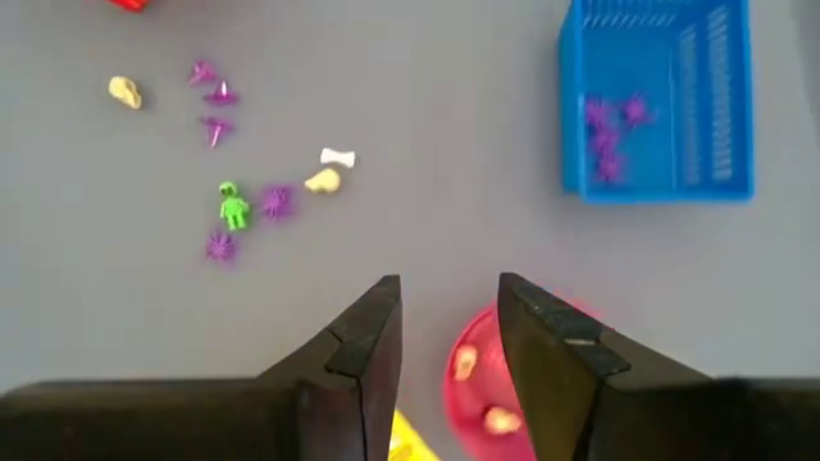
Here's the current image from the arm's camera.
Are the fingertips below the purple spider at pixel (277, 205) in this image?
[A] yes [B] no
A
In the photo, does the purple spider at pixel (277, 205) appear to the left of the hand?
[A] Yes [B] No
A
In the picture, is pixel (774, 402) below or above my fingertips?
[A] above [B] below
B
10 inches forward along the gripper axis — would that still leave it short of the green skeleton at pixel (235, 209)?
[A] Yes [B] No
B
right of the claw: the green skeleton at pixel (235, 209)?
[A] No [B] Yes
A
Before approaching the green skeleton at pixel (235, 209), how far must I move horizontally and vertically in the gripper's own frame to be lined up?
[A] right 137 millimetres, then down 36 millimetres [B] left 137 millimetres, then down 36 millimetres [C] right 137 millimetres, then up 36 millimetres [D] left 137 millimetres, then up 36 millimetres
B
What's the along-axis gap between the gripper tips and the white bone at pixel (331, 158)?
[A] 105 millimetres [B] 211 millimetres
B
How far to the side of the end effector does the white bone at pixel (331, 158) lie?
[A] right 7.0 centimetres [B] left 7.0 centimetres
B
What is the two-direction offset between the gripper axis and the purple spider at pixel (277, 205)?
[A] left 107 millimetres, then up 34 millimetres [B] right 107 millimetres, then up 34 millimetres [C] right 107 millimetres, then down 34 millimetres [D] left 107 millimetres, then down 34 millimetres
D
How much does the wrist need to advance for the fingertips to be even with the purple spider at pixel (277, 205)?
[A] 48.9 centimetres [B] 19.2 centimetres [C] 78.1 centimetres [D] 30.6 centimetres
B
